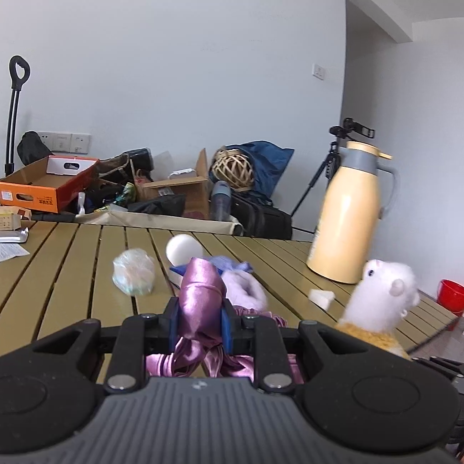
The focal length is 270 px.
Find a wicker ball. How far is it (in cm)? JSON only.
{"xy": [231, 166], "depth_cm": 116.3}
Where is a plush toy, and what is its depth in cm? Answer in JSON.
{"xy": [386, 293], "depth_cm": 18.3}
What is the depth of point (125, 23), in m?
0.94
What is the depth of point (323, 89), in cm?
134.2
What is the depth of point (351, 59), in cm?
227.7
